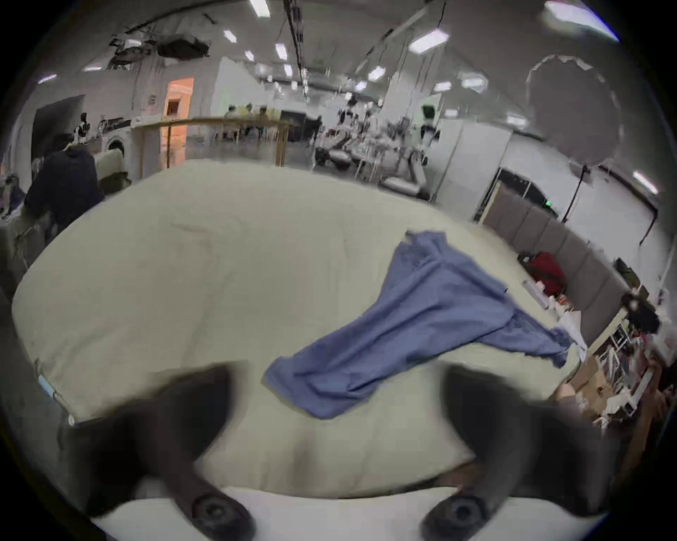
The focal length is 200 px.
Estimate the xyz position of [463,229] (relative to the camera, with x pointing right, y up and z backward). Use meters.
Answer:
(0.630, 0.210, -0.871)

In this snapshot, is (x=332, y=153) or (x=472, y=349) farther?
(x=332, y=153)

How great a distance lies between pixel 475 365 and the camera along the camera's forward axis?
0.797ft

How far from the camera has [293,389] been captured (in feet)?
0.57

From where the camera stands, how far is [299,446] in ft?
0.43

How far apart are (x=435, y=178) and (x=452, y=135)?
90.7 centimetres

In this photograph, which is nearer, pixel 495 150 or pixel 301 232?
pixel 301 232

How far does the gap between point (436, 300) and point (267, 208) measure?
1.476 ft

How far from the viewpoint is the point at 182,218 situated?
370mm

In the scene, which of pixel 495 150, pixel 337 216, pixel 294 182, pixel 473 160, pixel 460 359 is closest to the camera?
pixel 460 359

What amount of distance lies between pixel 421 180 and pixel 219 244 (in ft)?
9.13

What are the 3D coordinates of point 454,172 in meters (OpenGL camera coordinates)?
(1.955, 1.669, -2.753)

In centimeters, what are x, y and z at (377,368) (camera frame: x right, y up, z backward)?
(4.4, -11.2, -21.0)

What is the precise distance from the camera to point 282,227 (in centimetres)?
42.6

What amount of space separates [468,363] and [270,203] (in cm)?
58.2

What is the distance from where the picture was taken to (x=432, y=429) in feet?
0.52

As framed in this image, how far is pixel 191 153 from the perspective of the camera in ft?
11.38

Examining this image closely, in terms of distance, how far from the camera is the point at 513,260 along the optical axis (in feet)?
2.51

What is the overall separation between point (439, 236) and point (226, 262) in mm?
607

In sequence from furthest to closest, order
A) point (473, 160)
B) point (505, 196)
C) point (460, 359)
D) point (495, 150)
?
point (473, 160), point (495, 150), point (505, 196), point (460, 359)

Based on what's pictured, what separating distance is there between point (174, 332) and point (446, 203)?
368.6cm

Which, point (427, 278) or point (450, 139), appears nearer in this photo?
point (427, 278)

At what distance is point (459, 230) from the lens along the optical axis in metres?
0.84
